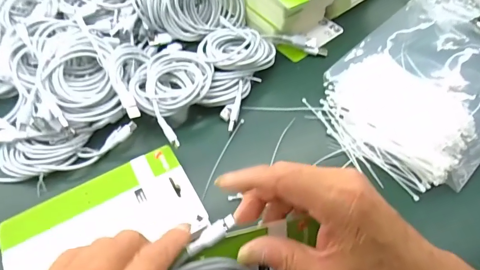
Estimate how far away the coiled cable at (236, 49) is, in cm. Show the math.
Opposite edges: (197, 50), (276, 50)
Actual size ≈ 10.3 cm
Size in the image = 276 - 197 = 79 px
Focal length ≈ 350 px
Depth = focal length × actual size / size in the image = 350 × 10.3 / 79 = 45.6 cm
